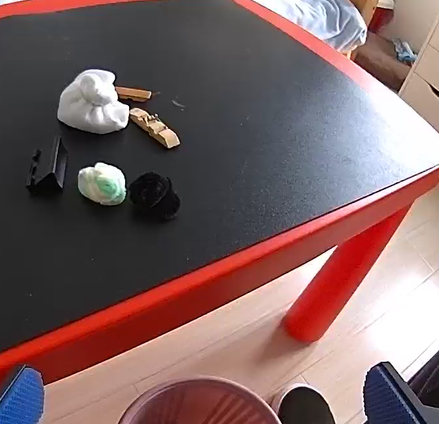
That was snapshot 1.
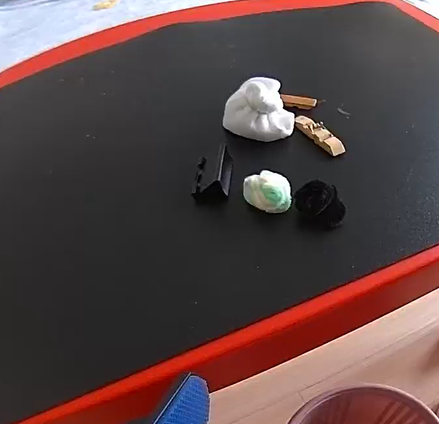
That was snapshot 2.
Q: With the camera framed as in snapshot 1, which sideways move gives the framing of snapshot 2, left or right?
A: left
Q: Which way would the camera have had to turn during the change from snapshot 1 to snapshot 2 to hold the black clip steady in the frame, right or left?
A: right
